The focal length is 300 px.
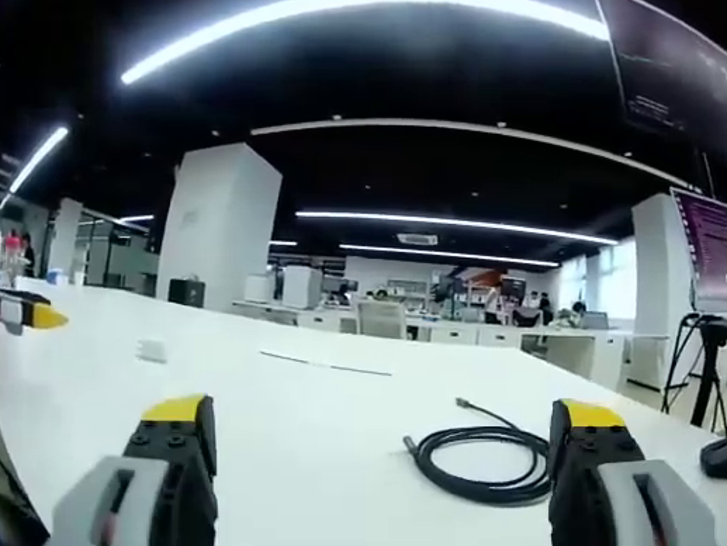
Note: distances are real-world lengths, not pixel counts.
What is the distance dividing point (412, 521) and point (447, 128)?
3343 mm

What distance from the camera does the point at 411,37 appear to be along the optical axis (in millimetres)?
1726

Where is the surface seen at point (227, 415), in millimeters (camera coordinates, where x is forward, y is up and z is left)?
(274, -155, 152)

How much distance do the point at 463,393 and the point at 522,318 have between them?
10.046 feet

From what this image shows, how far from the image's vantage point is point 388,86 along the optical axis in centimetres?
232.8

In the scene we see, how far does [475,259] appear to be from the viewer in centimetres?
519.5

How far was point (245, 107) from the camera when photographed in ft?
8.783

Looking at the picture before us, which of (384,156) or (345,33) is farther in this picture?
(384,156)

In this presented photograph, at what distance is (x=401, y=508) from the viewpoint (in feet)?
0.509

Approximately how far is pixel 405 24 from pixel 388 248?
394.0 centimetres

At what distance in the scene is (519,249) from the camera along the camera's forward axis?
16.380 feet

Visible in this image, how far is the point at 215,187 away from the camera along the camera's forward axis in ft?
10.318

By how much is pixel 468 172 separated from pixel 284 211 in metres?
3.553

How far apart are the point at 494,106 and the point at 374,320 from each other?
7.441 feet

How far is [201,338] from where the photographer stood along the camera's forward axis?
2.197 ft

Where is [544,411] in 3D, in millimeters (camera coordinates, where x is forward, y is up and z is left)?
(341, -204, -263)

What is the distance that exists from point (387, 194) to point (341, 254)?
1442 mm

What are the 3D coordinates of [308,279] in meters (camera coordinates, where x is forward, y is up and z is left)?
(2.778, -0.060, 0.519)

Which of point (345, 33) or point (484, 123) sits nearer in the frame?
point (345, 33)

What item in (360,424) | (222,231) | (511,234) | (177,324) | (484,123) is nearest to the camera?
(360,424)

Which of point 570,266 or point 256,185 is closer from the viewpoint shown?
point 256,185

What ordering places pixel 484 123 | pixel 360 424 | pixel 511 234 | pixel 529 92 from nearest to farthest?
pixel 360 424
pixel 529 92
pixel 484 123
pixel 511 234

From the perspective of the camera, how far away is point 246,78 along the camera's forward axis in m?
2.233
